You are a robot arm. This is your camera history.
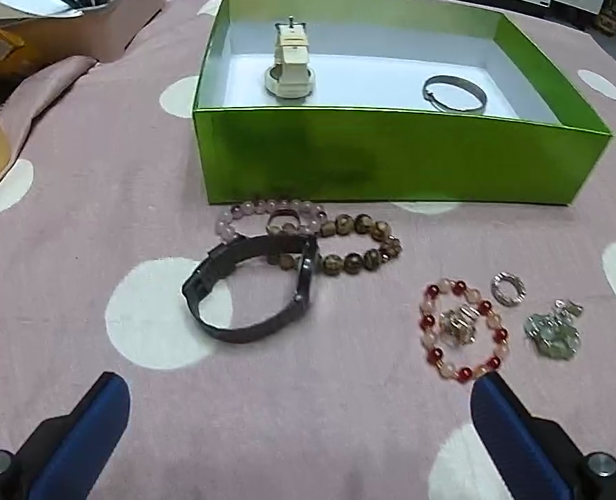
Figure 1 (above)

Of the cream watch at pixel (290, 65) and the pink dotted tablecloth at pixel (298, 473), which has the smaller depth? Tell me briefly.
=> The pink dotted tablecloth is the nearer one.
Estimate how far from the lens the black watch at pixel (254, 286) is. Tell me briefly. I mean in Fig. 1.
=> 23.4 centimeters.
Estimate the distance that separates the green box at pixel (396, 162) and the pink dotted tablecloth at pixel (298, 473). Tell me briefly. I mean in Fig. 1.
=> Estimated: 18.0 centimeters.
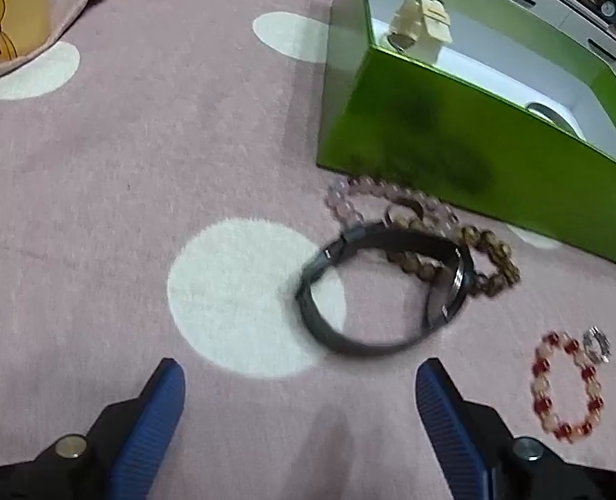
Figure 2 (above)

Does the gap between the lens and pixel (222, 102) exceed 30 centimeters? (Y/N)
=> N.
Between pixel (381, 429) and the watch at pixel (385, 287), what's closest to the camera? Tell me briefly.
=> Pixel (381, 429) is nearer.
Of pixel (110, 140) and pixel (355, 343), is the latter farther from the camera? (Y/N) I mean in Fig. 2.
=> N.
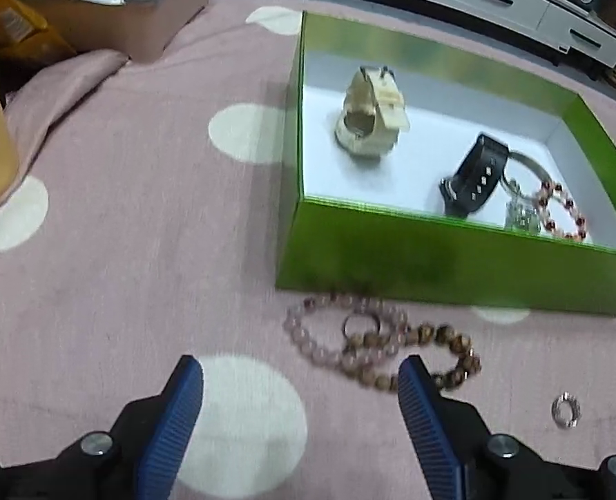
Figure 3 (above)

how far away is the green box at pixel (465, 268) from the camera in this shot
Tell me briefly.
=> Looks like 21.2 centimeters.
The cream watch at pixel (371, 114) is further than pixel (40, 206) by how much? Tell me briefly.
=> Looks like 4.8 centimeters.
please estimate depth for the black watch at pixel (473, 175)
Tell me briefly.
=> Around 24.8 centimeters.
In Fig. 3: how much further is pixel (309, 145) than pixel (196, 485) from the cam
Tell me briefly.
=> By about 14.0 centimeters.
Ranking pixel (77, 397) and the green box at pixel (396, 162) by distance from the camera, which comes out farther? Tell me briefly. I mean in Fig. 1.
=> Farther: the green box at pixel (396, 162)
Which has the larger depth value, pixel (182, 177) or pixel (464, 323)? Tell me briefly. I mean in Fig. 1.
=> Pixel (182, 177) sits farther back.
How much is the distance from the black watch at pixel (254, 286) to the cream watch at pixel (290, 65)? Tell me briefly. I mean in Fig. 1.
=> I'd say 16.6 centimeters.
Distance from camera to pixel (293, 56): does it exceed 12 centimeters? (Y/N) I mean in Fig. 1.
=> Y.
